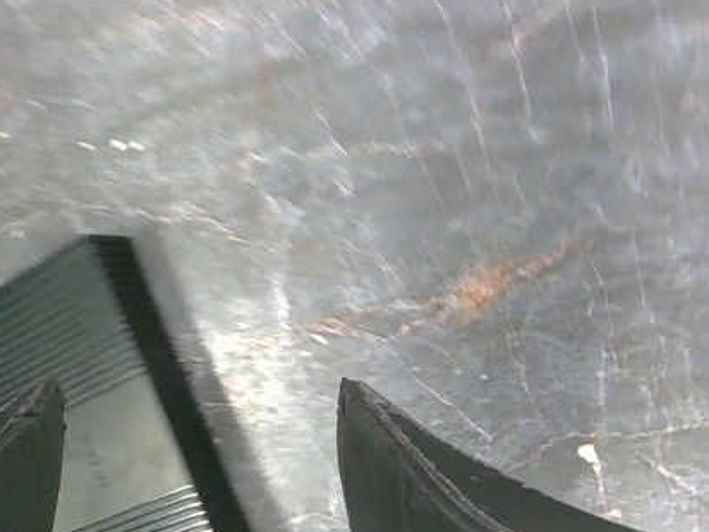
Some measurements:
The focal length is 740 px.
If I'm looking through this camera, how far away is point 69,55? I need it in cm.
Point 69,55 sits about 27.0cm away.
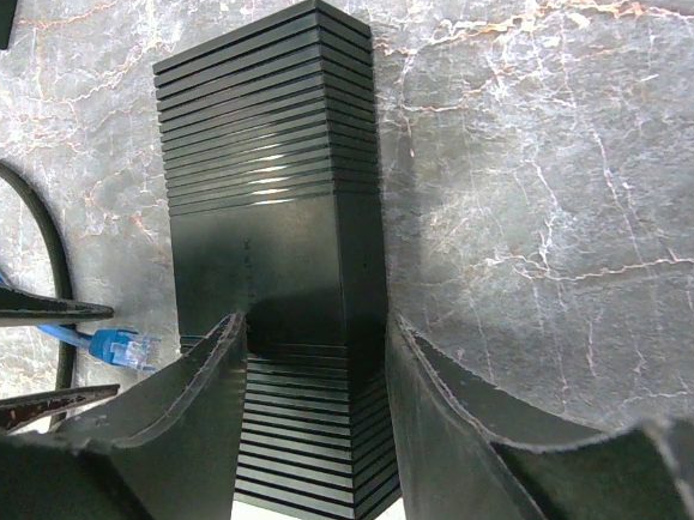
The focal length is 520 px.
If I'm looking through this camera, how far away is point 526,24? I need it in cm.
Point 526,24 sits about 13.1cm away.
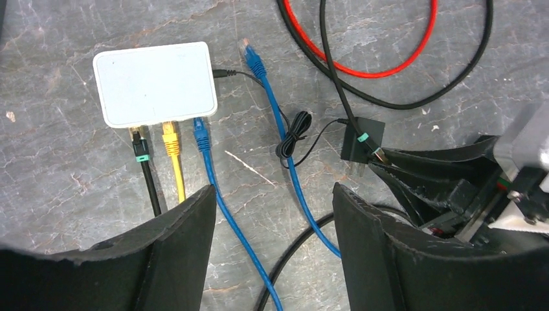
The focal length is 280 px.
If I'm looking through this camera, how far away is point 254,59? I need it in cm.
Point 254,59 sits about 28.3cm away.
